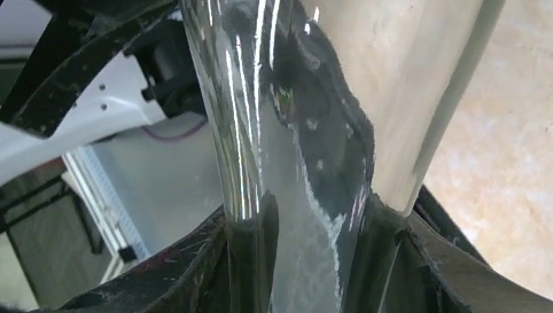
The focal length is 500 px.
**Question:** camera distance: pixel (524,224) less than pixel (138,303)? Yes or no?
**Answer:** no

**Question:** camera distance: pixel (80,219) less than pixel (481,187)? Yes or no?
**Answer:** no

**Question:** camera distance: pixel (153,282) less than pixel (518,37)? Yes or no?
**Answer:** yes

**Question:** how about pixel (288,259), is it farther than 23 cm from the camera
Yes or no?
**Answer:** no

